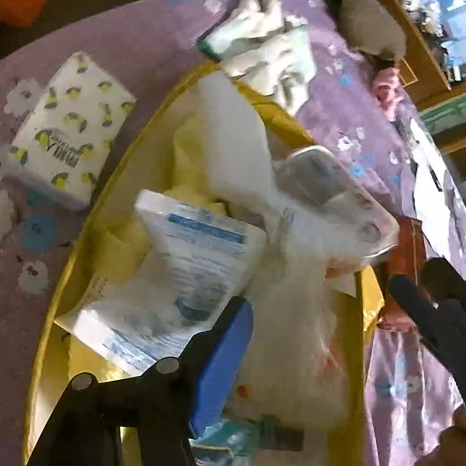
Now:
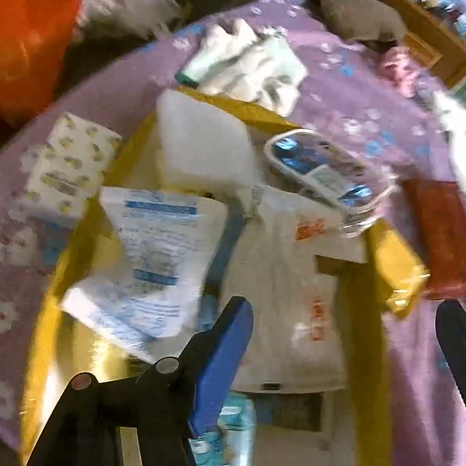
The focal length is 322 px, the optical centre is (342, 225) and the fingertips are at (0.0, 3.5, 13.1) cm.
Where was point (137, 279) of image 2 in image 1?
[182, 316]
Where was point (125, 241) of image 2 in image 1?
[174, 271]
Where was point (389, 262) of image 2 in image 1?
[367, 295]
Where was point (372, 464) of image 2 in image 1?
out of view
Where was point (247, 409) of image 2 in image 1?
[249, 436]
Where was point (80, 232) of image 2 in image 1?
[91, 230]
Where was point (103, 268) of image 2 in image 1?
[121, 284]
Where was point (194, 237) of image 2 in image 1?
[241, 271]
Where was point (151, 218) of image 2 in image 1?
[203, 245]
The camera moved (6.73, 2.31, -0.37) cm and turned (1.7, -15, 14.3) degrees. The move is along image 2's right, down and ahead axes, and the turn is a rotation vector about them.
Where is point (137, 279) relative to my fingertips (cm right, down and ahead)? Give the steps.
Match in image 1: (182, 316)
Lens distortion: too large to triangulate
Depth by eye ≈ 11.6 cm
Right of the camera ≈ -8.8 cm
Down from the camera ≈ 2.3 cm
From the fingertips = (right, down, depth) − fingertips = (-8.8, 2.3, 11.6) − (0.0, 3.5, 13.1) = (-8.8, -1.2, -1.5) cm
If I closed now, would that point be between the fingertips? no
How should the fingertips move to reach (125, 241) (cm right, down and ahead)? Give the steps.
Match in image 1: (174, 271)
Lens distortion: too large to triangulate
Depth by eye ≈ 11.6 cm
Right of the camera ≈ -9.4 cm
Down from the camera ≈ 0.7 cm
From the fingertips = (right, down, depth) − fingertips = (-9.4, 0.7, 11.6) − (0.0, 3.5, 13.1) = (-9.4, -2.8, -1.5) cm
If I closed now, would that point be between the fingertips? no
